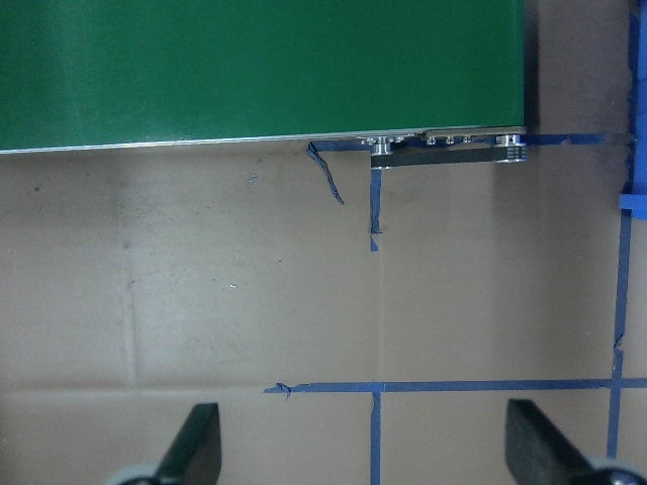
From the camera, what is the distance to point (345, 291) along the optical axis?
0.462 m

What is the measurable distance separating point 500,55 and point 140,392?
1.499 ft

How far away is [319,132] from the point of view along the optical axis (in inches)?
14.71

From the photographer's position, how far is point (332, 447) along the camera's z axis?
48.1 centimetres

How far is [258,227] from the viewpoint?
45.7 cm

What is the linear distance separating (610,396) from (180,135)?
1.561 ft

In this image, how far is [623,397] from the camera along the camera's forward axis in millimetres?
468

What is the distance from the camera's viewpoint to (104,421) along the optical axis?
0.484 m

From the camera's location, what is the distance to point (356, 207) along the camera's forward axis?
45.3cm

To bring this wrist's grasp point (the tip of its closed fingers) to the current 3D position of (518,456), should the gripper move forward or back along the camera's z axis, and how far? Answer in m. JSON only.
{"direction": "back", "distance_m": 0.024}

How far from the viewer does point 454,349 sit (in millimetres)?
466

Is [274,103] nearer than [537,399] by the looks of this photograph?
Yes

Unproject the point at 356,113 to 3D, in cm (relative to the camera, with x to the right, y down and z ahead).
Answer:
(2.4, -10.2, 37.2)

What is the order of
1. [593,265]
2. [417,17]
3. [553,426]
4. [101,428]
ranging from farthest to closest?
[101,428]
[593,265]
[417,17]
[553,426]

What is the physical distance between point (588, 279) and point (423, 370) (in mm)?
183

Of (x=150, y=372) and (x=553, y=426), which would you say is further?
(x=150, y=372)

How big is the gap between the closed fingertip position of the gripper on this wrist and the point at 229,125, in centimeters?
27.8

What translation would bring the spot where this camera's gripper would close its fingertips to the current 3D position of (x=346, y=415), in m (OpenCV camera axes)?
(0.009, 0.118, 0.317)

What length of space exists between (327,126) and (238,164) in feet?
0.381

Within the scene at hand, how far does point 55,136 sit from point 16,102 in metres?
0.043

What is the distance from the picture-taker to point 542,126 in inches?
17.31

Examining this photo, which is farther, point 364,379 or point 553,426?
point 364,379

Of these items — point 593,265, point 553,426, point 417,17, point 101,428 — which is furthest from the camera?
point 101,428

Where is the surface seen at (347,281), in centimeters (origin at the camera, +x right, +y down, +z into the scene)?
(2.1, 3.8, 46.1)

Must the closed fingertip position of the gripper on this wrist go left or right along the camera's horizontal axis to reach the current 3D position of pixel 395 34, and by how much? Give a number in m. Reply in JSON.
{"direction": "right", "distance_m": 0.043}

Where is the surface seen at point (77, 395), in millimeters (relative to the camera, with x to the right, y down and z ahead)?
(-255, 157, 481)

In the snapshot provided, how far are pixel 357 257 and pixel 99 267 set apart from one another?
255mm
